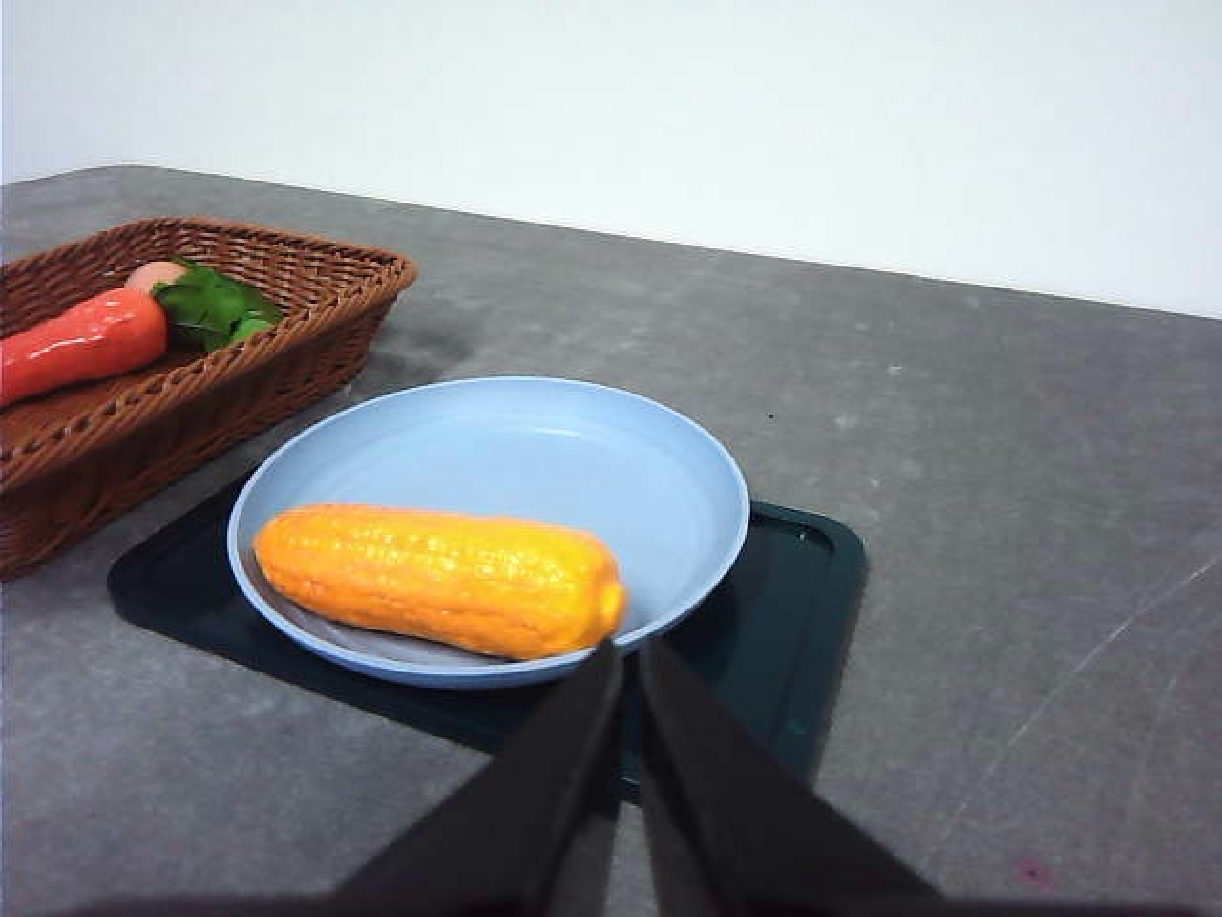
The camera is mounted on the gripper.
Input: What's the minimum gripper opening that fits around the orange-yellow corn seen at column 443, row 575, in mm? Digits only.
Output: 44
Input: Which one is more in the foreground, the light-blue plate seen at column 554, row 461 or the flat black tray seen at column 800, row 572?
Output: flat black tray
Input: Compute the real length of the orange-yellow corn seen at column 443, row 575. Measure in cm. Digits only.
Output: 12.9
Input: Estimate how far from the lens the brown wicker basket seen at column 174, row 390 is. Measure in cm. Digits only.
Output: 34.4
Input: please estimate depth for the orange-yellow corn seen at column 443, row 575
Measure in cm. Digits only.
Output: 27.7
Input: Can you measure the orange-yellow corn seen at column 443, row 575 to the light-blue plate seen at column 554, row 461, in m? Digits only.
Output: 0.136
